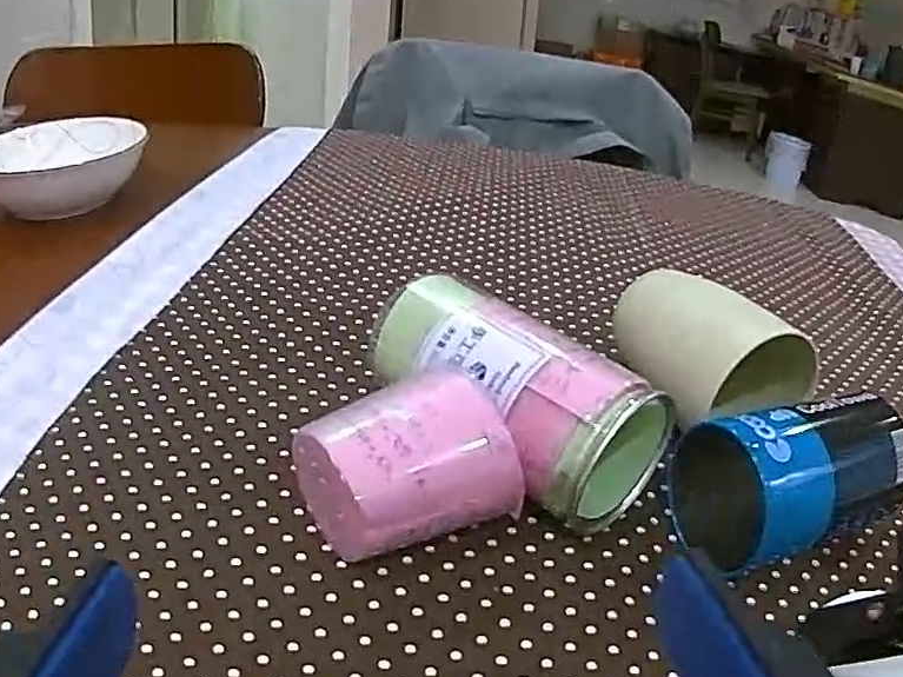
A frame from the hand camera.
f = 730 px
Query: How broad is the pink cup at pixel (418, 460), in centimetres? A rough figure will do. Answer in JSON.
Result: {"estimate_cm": 6}
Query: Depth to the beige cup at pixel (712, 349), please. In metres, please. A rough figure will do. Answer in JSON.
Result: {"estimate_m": 0.32}
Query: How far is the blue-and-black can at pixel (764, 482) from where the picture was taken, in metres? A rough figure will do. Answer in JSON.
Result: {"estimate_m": 0.24}
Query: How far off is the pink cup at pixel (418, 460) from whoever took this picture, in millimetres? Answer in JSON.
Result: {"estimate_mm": 256}
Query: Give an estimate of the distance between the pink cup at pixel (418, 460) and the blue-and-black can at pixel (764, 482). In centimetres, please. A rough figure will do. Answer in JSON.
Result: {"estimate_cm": 13}
